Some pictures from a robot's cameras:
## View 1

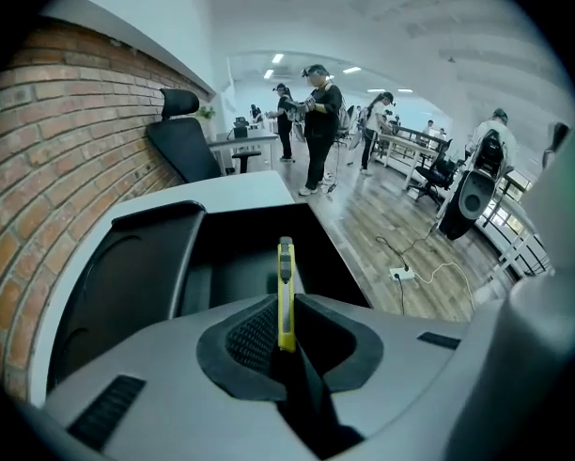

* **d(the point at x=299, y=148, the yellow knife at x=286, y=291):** 4.23 m
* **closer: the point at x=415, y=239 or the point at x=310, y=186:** the point at x=415, y=239
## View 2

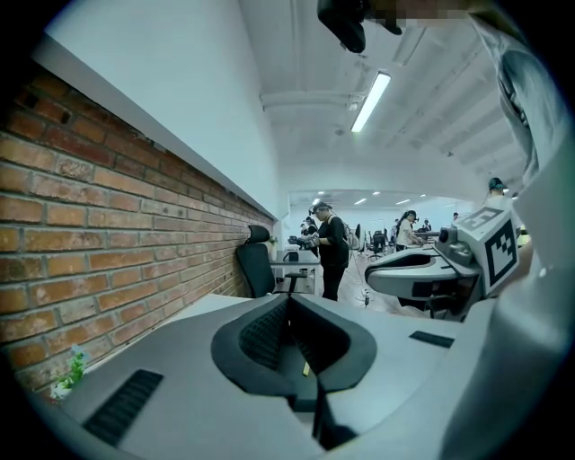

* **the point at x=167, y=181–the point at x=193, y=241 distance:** 0.33 m
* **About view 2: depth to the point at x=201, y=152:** 0.50 m
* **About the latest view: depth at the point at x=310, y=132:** 2.65 m
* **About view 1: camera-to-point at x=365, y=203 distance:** 1.62 m
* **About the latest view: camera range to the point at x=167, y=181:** 0.45 m
